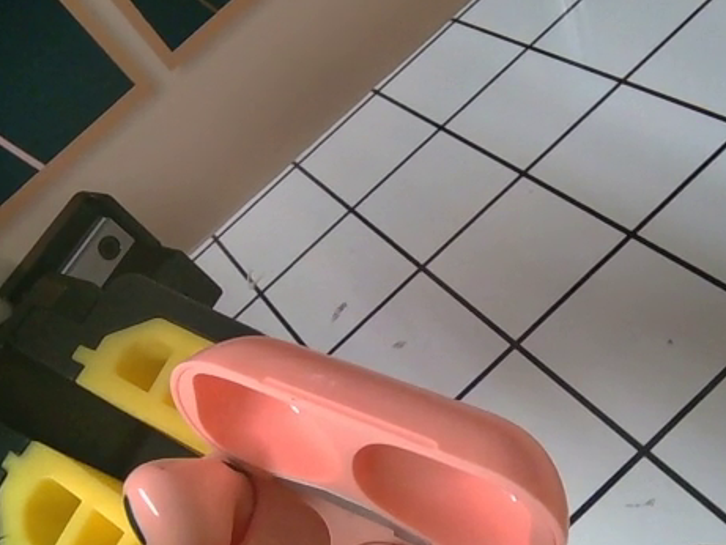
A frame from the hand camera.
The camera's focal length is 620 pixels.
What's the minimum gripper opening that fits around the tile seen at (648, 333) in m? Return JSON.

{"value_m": 0.093}

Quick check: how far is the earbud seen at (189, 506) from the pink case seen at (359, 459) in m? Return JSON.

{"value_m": 0.026}

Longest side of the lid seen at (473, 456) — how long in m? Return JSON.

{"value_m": 0.056}

